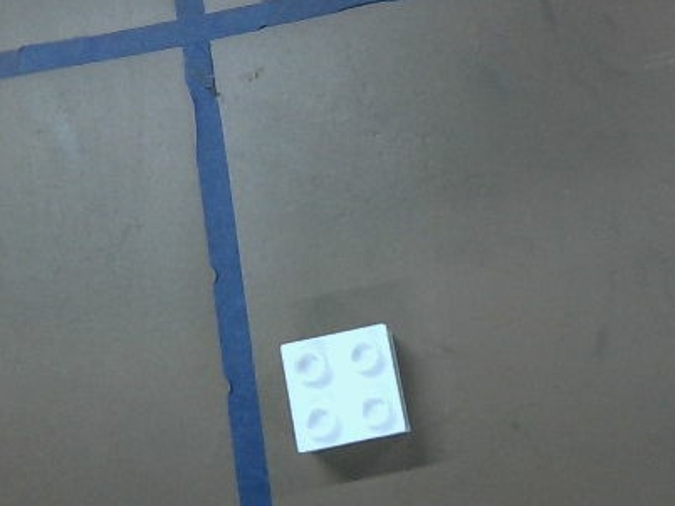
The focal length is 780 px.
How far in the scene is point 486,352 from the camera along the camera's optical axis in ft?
0.782

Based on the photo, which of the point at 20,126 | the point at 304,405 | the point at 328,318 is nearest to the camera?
the point at 304,405

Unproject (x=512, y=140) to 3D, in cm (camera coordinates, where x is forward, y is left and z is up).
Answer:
(25.2, -5.7, 3.7)

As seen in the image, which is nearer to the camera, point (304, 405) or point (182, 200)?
point (304, 405)

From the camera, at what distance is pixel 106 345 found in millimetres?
260

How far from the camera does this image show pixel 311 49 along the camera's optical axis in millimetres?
271

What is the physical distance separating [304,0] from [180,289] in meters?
0.107

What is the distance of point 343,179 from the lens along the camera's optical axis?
259mm

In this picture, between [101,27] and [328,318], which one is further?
[101,27]

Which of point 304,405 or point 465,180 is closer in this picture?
point 304,405

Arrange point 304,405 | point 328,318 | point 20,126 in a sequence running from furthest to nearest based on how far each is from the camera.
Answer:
1. point 20,126
2. point 328,318
3. point 304,405

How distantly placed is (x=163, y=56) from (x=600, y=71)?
0.485 feet

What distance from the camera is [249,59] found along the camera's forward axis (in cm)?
27.4

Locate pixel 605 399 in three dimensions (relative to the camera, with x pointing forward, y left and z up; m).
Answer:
(0.229, -0.081, -0.044)

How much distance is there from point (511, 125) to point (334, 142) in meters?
0.058

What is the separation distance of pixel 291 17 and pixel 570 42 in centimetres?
9.5

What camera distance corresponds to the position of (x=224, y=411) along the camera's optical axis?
249 millimetres

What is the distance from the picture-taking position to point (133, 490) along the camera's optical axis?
24.8 cm

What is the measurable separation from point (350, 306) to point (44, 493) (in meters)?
0.112

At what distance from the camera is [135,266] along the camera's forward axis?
264 mm

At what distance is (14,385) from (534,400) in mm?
167

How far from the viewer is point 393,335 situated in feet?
0.803

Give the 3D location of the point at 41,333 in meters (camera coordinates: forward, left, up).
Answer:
(0.265, 0.096, -0.027)
